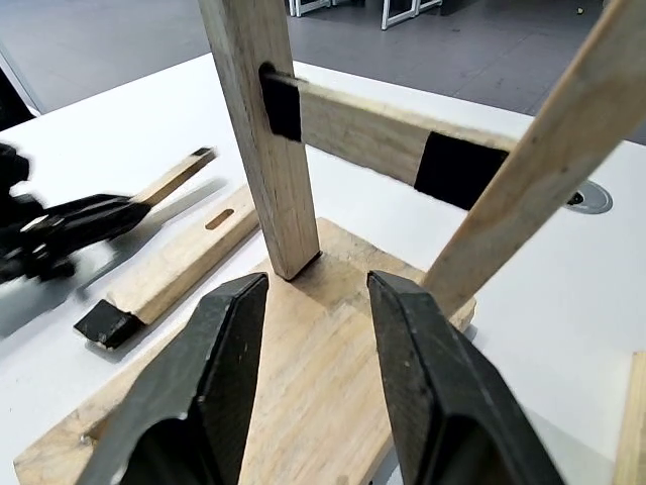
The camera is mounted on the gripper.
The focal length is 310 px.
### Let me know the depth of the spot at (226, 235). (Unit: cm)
around 26.1 cm

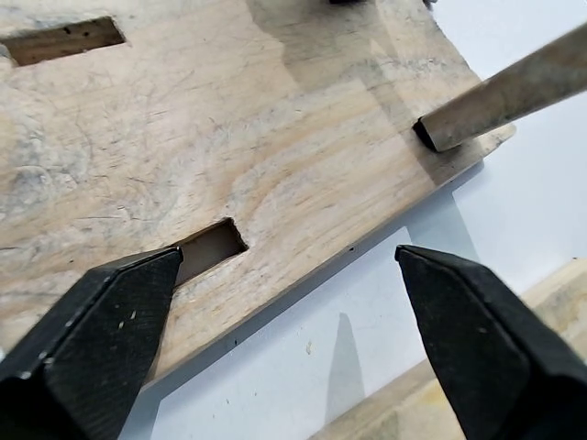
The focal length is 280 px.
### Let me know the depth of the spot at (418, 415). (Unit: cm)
around 11.5 cm

